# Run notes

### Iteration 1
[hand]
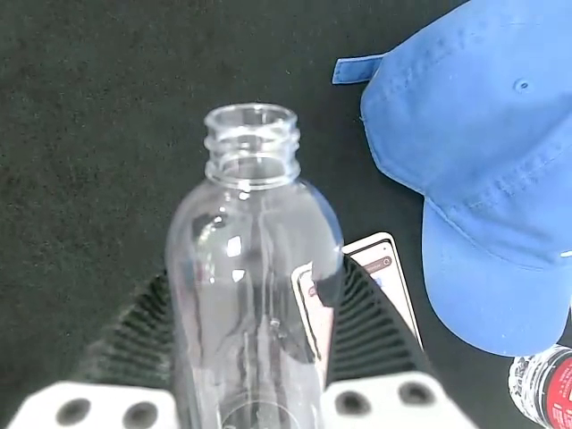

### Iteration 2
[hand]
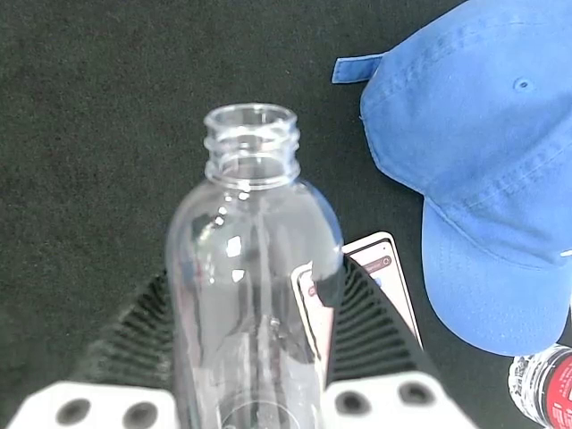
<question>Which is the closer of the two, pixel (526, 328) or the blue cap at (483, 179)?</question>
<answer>blue cap at (483, 179)</answer>
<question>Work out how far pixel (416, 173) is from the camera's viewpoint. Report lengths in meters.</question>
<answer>0.236</answer>
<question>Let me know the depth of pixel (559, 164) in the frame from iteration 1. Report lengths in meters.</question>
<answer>0.191</answer>
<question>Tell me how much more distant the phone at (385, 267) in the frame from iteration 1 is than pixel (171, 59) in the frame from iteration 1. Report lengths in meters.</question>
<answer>0.038</answer>
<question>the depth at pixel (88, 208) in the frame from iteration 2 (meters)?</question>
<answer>0.219</answer>
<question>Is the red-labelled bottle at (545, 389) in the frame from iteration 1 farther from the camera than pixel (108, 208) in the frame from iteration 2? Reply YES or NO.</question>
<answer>YES</answer>
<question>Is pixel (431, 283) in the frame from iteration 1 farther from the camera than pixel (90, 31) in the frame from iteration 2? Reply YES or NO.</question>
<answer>YES</answer>
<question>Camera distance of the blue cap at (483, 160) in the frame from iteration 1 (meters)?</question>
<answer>0.209</answer>
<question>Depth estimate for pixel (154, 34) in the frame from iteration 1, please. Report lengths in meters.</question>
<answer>0.225</answer>
